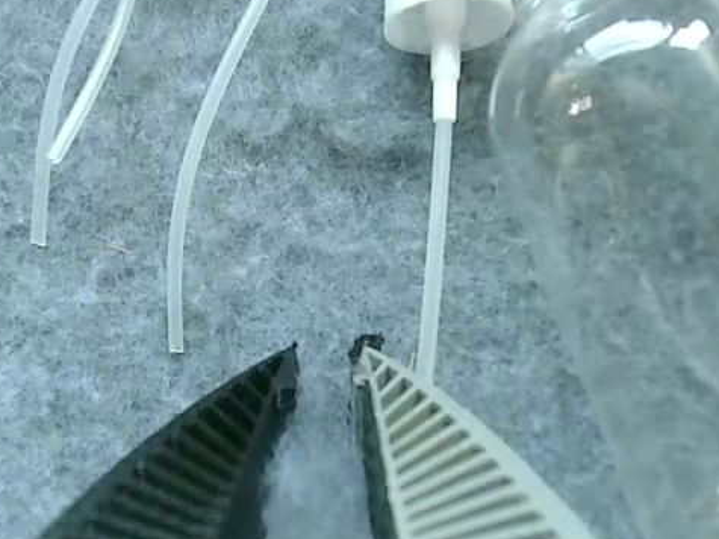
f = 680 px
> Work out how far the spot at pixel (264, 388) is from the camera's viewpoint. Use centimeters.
12.1 centimeters
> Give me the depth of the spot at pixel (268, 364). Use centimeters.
12.8 centimeters
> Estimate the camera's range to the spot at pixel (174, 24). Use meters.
0.145 meters
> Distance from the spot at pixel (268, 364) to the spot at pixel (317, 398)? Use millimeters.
15 millimeters
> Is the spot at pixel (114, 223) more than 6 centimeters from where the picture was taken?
yes
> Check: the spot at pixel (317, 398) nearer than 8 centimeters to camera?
no
